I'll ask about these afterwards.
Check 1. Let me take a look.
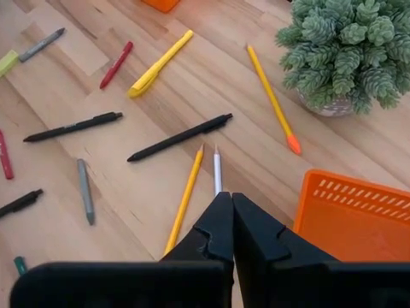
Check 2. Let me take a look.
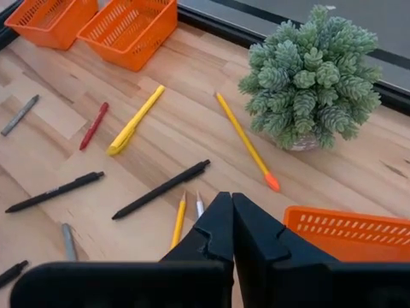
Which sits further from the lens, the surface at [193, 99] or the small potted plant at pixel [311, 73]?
surface at [193, 99]
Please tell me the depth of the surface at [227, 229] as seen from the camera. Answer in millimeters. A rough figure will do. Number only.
74
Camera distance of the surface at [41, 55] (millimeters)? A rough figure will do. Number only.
541
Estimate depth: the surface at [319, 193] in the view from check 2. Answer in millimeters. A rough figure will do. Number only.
331
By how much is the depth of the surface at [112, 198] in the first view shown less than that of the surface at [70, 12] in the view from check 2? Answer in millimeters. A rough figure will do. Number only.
165
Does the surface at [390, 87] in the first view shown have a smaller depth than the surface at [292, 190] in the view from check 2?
Yes
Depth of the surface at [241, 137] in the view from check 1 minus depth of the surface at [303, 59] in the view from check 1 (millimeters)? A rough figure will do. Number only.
84
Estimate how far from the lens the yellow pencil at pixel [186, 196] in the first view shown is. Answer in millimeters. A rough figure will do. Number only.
326
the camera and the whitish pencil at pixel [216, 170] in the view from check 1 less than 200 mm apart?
No
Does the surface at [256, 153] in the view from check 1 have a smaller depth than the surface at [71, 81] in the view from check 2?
Yes
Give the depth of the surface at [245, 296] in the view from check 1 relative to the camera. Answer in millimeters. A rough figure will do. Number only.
83
